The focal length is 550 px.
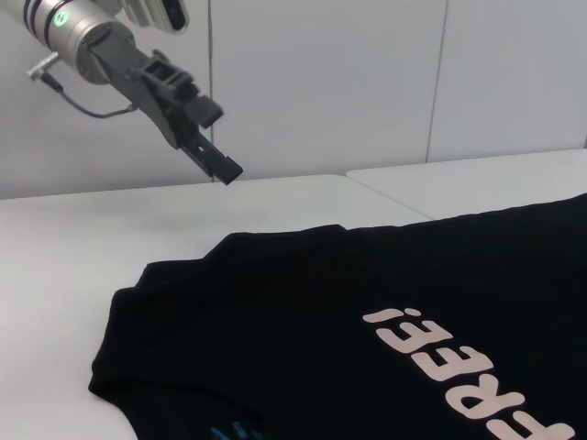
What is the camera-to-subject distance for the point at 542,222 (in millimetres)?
711

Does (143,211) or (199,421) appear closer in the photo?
(199,421)

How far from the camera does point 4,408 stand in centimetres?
34.1

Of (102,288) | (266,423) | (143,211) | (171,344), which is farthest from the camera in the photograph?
(143,211)

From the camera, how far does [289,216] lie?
70.0cm

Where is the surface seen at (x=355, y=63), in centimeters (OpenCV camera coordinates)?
(8.9, -25.0, 88.2)

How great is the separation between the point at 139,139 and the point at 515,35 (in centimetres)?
66.9

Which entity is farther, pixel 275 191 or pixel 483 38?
pixel 483 38

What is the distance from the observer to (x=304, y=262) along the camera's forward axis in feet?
1.80

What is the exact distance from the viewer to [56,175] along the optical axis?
0.76 metres

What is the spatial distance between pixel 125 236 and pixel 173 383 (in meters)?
0.29

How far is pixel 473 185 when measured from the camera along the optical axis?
2.864 feet

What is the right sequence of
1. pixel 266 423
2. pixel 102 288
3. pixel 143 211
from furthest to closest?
pixel 143 211, pixel 102 288, pixel 266 423

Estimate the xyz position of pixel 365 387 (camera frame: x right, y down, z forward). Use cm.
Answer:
(4.4, 11.1, 37.2)

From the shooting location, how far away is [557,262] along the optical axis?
58.9 cm

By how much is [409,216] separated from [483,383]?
35.8 cm

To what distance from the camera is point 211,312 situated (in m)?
0.45

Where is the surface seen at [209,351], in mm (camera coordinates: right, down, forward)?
(-65, 94, 402)

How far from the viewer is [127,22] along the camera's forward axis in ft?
2.39

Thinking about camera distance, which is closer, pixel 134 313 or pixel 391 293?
pixel 134 313

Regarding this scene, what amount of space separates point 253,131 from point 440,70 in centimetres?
34.6

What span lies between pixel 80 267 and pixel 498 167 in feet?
2.42

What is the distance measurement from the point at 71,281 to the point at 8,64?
0.35 m
